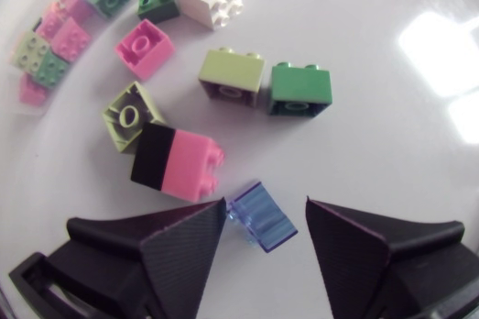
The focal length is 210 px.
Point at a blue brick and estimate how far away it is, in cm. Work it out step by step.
Location: (261, 216)
Endpoints: (247, 229), (278, 206)
Size in the image = √((278 − 247)² + (229 − 206)²) = 39 px
Actual size ≈ 1.8 cm
Distance = focal length × actual size / size in the image = 210 × 1.8 / 39 = 9.7 cm
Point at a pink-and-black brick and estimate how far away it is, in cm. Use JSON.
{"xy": [175, 162], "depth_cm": 9.3}
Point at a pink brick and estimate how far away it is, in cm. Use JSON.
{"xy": [144, 48], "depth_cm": 10.7}
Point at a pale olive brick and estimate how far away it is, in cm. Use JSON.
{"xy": [130, 115], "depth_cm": 10.7}
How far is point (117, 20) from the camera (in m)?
0.128
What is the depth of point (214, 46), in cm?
13.1
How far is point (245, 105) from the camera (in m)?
0.128
